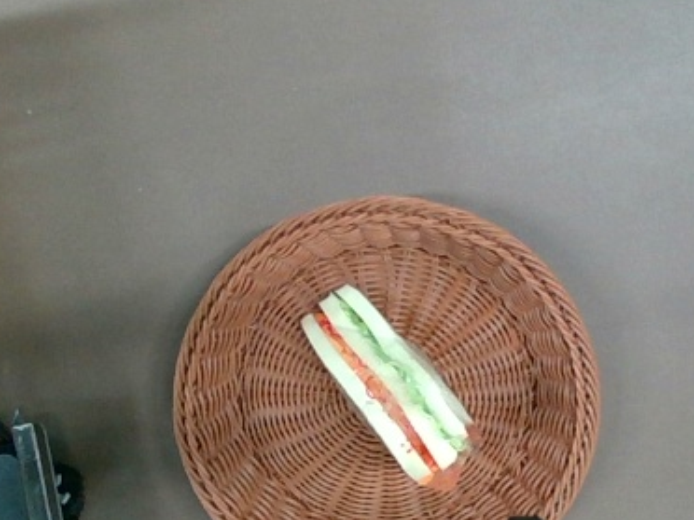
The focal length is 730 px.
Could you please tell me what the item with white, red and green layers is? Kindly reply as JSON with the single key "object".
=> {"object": "sandwich"}
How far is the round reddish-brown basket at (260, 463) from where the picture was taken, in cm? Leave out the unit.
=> 54.6
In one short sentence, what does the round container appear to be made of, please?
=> It appears to be made of woven wicker or a wicker-like material.
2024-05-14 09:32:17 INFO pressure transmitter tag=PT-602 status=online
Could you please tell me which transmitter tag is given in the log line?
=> The tag is PT-602.
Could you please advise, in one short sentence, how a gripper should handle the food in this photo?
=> Please grip it gently by its sides so that it isn't squashed and its filling stays in place.
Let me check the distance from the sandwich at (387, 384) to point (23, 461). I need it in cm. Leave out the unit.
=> 24.6
